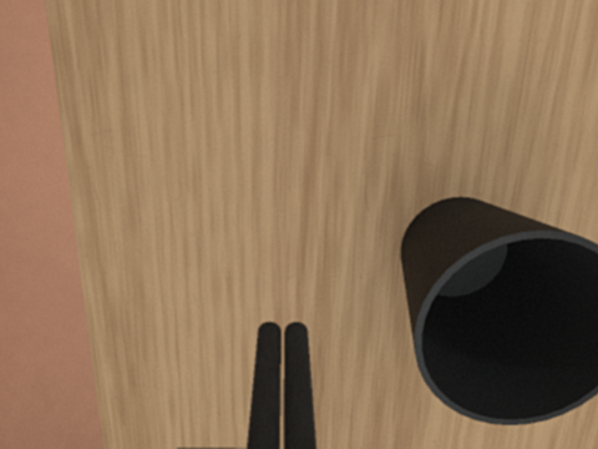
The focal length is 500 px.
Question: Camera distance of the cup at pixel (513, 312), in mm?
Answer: 272 mm.

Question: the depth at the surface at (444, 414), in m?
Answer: 0.334 m.

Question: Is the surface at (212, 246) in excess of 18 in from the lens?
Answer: No.

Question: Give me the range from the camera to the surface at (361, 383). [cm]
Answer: 32.5 cm.

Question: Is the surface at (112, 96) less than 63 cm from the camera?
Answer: Yes.

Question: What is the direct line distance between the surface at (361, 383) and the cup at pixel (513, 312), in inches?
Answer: 4.2 in.

